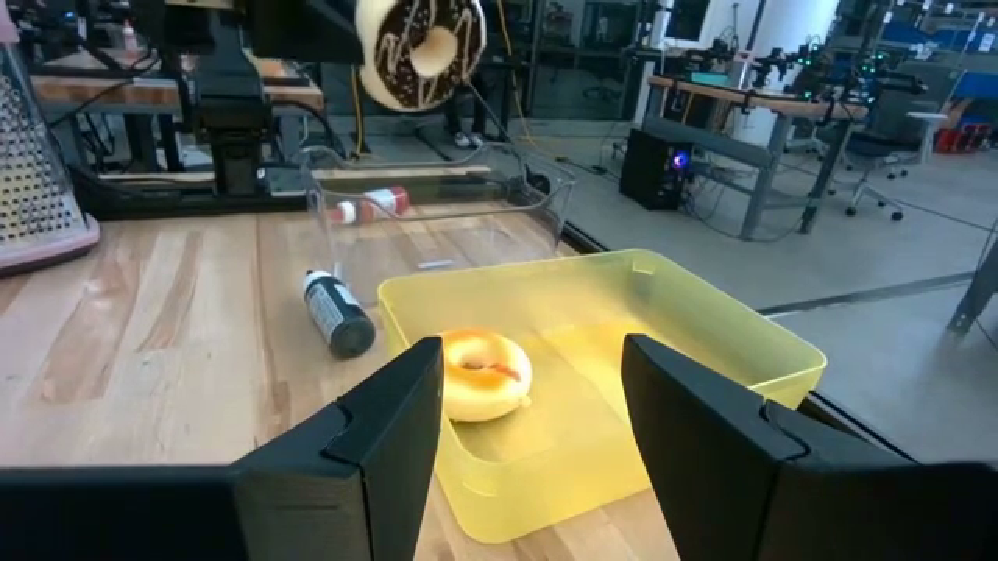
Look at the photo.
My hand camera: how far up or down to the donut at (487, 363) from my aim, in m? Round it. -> 0.13 m down
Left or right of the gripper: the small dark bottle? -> left
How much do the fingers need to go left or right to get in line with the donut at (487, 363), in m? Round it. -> 0.02 m left
